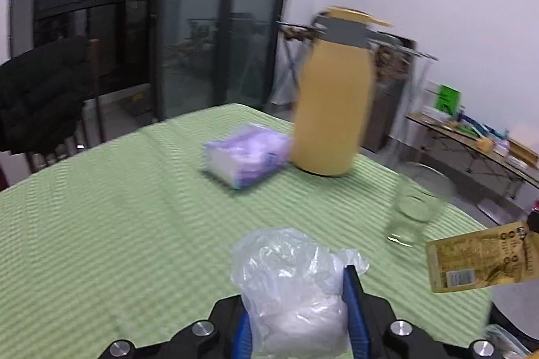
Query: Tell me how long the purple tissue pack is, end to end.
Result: 6.2 inches
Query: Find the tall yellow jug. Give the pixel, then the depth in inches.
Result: (333, 97), 17.7 inches
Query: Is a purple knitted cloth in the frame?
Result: no
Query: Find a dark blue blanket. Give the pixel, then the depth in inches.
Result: No dark blue blanket in view, so I can't say.
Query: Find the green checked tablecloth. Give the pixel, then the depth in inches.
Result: (96, 240), 12.7 inches
